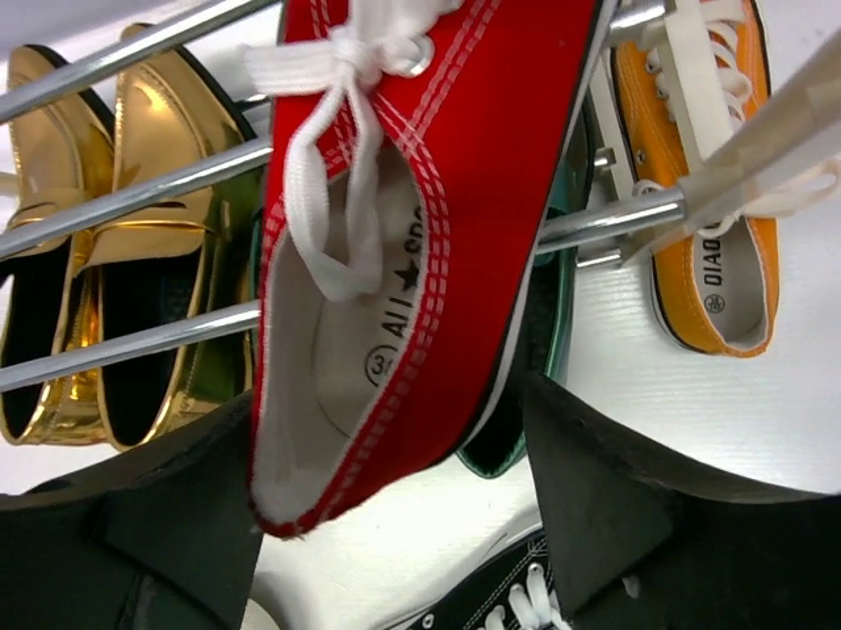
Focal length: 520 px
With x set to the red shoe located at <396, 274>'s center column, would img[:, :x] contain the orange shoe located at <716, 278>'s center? No.
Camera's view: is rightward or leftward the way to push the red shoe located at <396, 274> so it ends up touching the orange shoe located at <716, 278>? Rightward.
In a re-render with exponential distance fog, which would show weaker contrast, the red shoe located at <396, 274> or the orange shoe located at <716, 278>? The orange shoe.
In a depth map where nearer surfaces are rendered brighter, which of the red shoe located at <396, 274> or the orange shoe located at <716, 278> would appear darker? The orange shoe.
